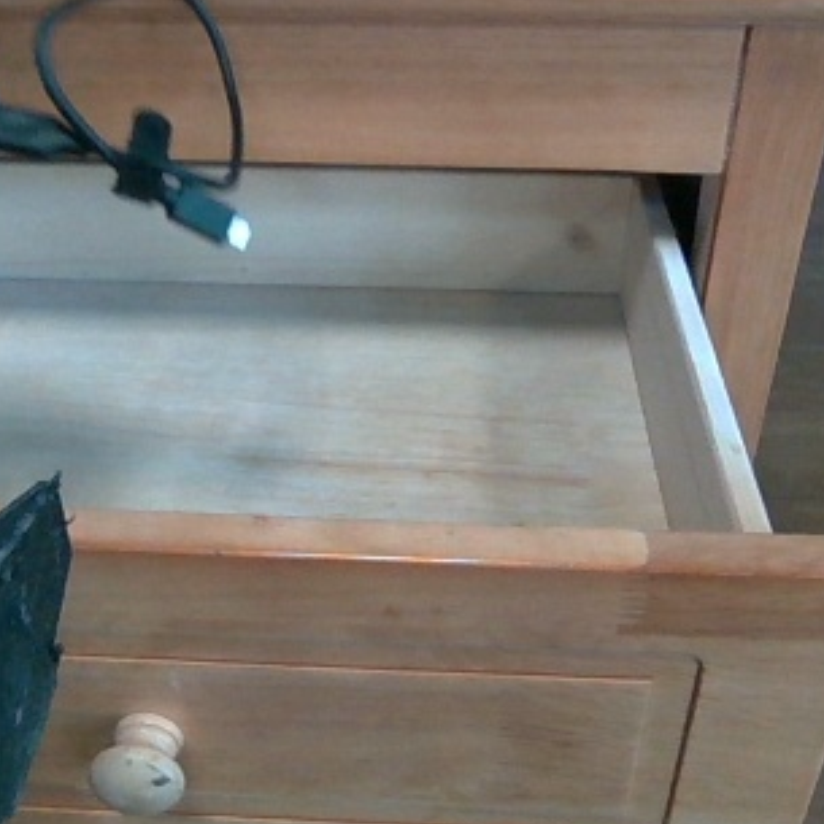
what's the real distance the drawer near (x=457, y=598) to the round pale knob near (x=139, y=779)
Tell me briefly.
Approximately 9.8 centimeters.
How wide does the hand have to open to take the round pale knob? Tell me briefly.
Best guess: 2.2 centimeters.
